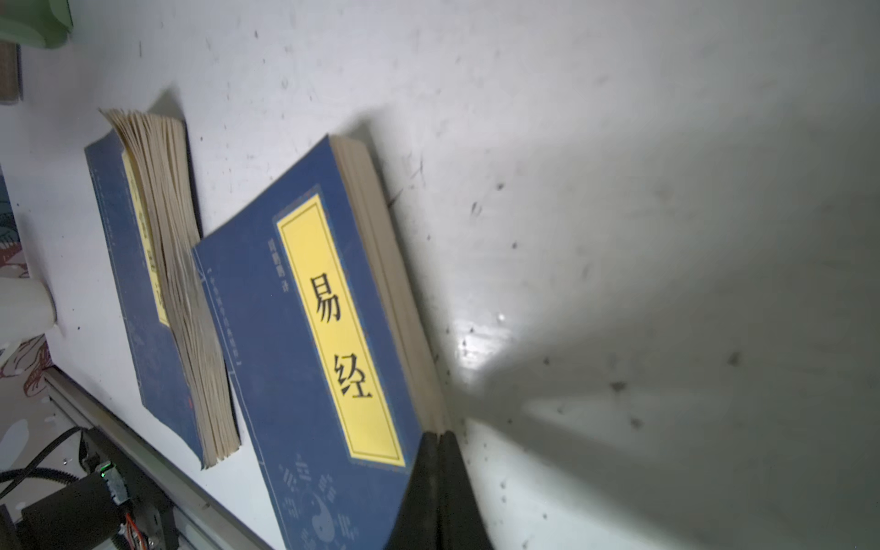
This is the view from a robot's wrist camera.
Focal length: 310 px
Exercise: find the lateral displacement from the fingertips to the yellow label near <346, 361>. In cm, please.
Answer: Roughly 3.2 cm left for the yellow label near <346, 361>.
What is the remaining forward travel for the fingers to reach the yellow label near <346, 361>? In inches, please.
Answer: The yellow label near <346, 361>: 0.9 in.
